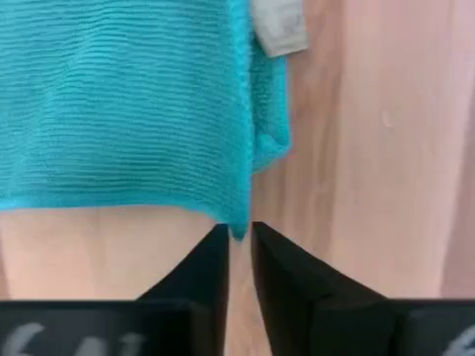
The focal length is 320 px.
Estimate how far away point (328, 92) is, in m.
0.116
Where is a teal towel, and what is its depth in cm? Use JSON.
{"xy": [73, 103], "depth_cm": 11.4}
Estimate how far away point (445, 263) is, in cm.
12.8
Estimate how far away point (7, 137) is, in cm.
11.9
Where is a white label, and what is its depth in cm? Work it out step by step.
Pixel: (274, 18)
Endpoints: (255, 29), (303, 22)
Span in the image = sqrt((303 - 255)^2 + (29 - 22)^2) = 49 px
True span: about 1.6 cm
Distance = focal length * true span / span in the image = 320 * 1.6 / 49 = 10.4 cm
